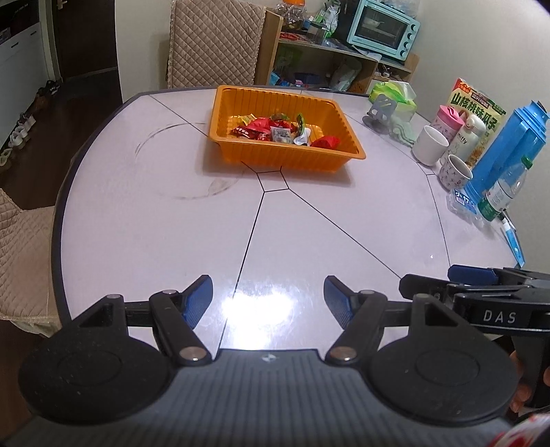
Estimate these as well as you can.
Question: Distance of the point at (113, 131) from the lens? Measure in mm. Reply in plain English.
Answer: In this image, the depth of the point at (113, 131) is roughly 455 millimeters.

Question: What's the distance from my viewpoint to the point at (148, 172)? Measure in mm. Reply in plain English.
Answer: Looking through the camera, the point at (148, 172) is about 404 millimeters away.

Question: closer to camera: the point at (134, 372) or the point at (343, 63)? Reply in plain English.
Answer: Between the point at (343, 63) and the point at (134, 372), the nearer to the camera turns out to be the point at (134, 372).

